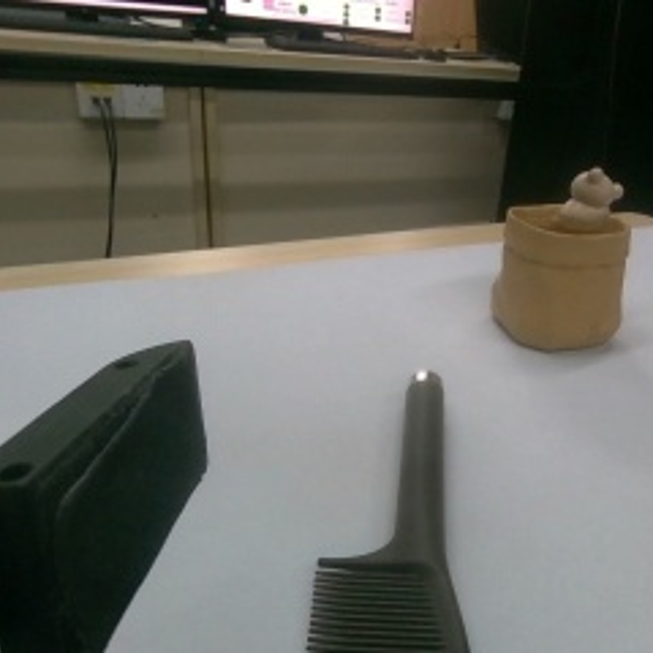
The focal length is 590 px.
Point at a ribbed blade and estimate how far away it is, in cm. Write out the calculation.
Position in the image: (376, 610)
Edge pixels: (314, 610), (436, 610)
Apparent size = 436 − 314 = 122 px
Real size ≈ 3.9 cm
Distance = focal length × real size ÷ apparent size = 590 × 3.9 ÷ 122 = 18.9 cm
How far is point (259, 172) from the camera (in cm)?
152.0
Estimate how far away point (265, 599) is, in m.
0.197
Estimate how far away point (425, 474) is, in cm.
23.8
